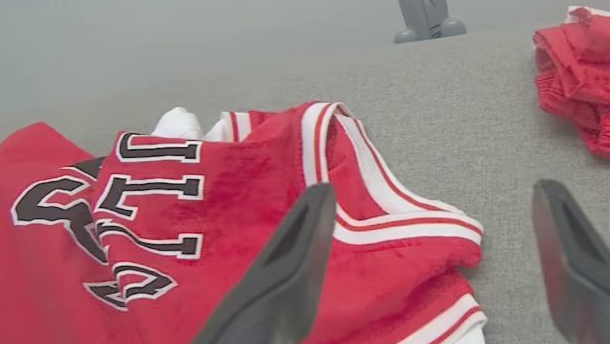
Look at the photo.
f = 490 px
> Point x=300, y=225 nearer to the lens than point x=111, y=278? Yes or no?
yes
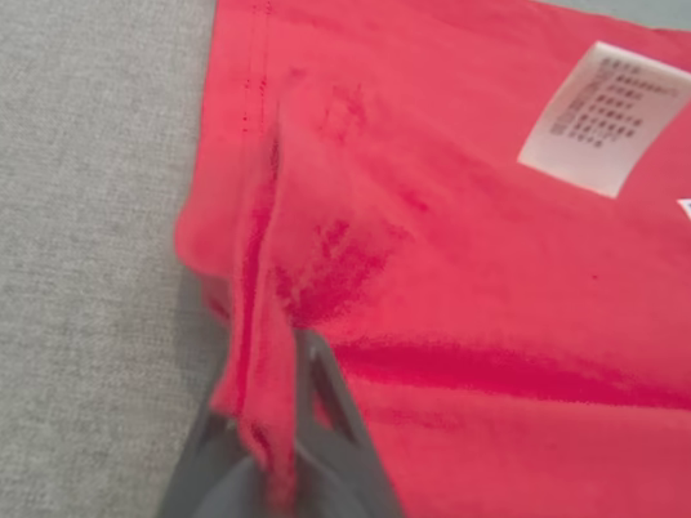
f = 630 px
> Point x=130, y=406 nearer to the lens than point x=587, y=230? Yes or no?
yes
